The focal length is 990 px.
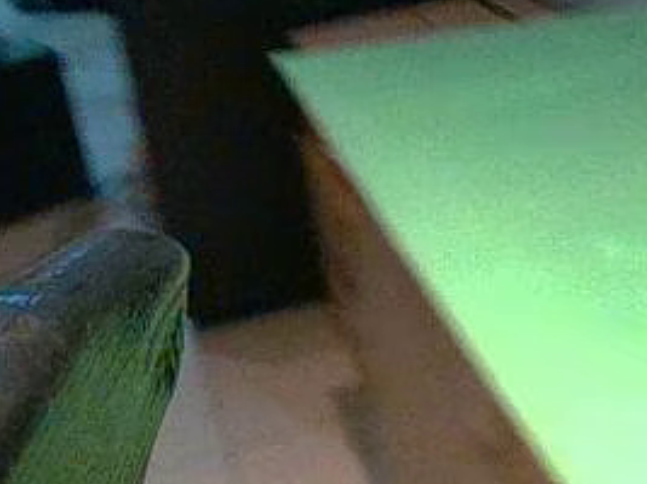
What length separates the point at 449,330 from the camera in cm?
48.6

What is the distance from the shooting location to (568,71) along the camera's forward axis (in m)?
0.761

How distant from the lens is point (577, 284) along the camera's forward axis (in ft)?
1.623

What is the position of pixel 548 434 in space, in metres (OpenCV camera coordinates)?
(0.093, 0.080, 0.405)

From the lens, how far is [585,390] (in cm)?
42.6

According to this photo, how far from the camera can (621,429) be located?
403mm

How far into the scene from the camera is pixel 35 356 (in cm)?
7.3

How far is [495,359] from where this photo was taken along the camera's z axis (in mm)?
449

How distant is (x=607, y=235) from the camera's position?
0.533 meters

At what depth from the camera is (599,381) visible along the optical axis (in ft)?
1.411

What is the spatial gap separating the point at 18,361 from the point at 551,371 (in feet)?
1.278

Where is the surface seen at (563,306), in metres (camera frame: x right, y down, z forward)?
(0.118, 0.032, 0.482)

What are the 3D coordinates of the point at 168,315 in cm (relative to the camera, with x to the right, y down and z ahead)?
(-1.4, 0.7, 9.6)
